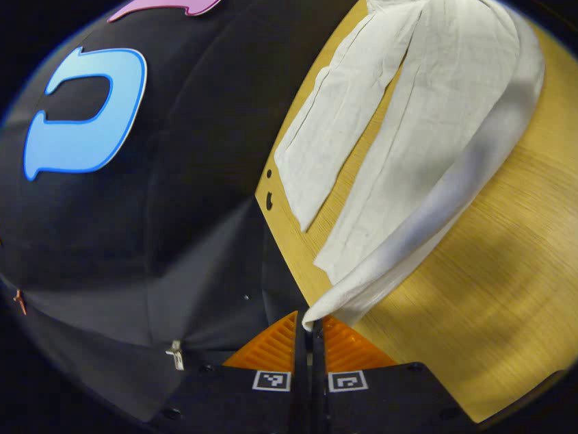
**Question:** what's the real distance the spot at [209, 109] to the spot at [442, 256]
1: 27.9 inches 2: 41.5 inches 3: 18.8 inches
**Answer:** 3

**Question:** distance from camera to the spot at [442, 256]?
1: 0.6 inches 2: 6.0 inches 3: 1.3 inches 4: 2.8 inches
**Answer:** 2

**Question:** does the spot at [196, 218] sit closer to the lens than the spot at [209, 109] does
1: No 2: Yes
**Answer:** 1

**Question:** ok so the spot at [398, 161] and the spot at [305, 170], which one is further away from the camera in this shot
1: the spot at [398, 161] 2: the spot at [305, 170]
**Answer:** 2

